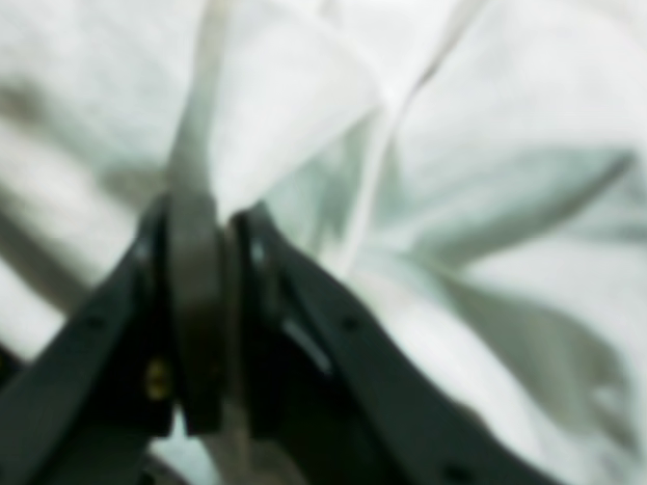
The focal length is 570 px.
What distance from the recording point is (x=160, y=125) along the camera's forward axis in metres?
0.127

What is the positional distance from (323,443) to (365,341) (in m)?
0.016

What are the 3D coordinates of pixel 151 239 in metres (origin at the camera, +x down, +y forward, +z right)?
(-0.001, 0.099, -0.031)

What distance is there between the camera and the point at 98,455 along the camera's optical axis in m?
0.069

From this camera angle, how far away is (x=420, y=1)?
135 millimetres

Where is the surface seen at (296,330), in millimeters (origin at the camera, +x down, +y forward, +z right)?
(14, 88, -4)

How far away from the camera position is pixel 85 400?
6.5cm

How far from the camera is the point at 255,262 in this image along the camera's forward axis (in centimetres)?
9.7

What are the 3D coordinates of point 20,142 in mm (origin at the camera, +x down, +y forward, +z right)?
(-23, 125, -71)

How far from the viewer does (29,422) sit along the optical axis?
60 millimetres

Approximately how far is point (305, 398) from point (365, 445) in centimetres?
2.0

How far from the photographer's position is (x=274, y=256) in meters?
0.098

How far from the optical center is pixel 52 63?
12.3 centimetres

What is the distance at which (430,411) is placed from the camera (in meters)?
0.069
